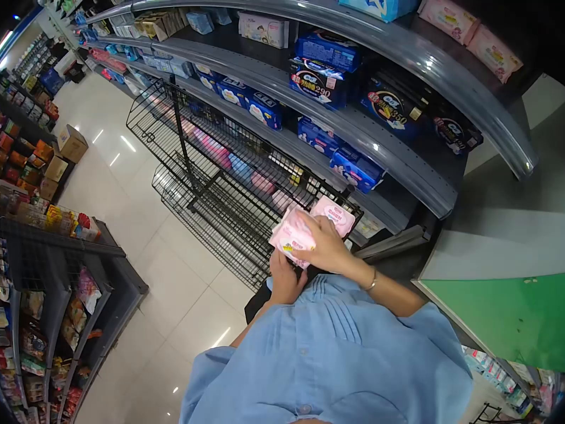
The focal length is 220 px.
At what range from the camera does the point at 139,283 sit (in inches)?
50.36

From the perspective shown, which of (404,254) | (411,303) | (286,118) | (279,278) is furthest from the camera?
(404,254)

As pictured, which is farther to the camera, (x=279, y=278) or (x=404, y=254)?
(x=404, y=254)

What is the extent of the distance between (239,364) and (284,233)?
10.38 inches

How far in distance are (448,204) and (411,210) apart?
24.6 cm

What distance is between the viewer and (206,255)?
137.8cm

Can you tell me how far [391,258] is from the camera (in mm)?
953

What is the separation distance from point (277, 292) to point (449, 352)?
403 mm

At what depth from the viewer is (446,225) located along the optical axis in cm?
65.4

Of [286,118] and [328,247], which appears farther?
[286,118]

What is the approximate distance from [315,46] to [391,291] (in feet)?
1.568

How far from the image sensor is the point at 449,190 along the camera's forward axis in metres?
0.391

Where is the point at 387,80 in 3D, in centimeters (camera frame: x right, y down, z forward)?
(21.5, -27.3, 34.8)

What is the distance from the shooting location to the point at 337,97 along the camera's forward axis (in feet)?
1.298

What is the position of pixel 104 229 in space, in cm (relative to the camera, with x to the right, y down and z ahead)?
(-153.8, 13.7, 140.0)

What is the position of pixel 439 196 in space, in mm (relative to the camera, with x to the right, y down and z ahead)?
(347, -37, 388)

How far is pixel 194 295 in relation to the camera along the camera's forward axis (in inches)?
52.03

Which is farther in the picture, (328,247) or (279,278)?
(279,278)

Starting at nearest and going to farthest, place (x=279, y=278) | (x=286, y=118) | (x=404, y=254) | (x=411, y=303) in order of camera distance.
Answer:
(x=411, y=303) < (x=279, y=278) < (x=286, y=118) < (x=404, y=254)

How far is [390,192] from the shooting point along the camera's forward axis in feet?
2.038

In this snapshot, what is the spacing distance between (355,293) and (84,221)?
189.8 centimetres

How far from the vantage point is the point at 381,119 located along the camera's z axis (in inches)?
16.73

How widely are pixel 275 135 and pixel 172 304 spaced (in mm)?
1345
